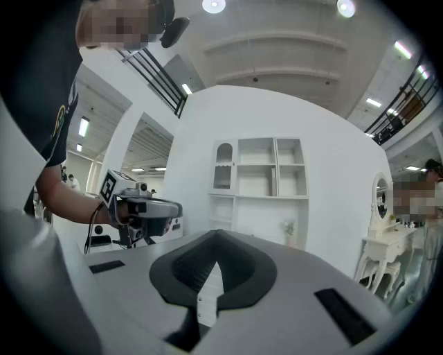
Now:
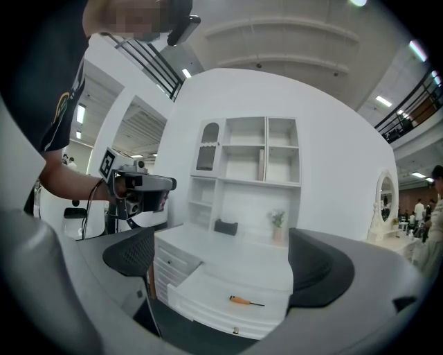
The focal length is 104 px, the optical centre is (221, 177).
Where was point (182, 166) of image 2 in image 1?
[197, 185]
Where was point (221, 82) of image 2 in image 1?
[226, 100]
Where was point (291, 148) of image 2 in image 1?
[298, 166]
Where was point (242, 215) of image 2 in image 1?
[258, 227]
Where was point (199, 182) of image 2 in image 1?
[216, 199]
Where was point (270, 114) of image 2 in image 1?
[278, 134]
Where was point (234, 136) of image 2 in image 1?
[243, 154]
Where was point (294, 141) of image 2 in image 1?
[299, 157]
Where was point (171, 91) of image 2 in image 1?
[175, 108]
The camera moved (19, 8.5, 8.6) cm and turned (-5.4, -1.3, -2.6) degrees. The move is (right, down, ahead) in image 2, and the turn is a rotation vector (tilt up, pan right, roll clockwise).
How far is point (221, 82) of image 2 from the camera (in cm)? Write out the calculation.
Same point in image 1: (226, 100)
Lens distortion: too large to triangulate
Estimated depth ≈ 148.3 cm
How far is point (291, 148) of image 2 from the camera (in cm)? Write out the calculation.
Same point in image 1: (298, 166)
Lens distortion: too large to triangulate
Estimated depth ≈ 78.3 cm
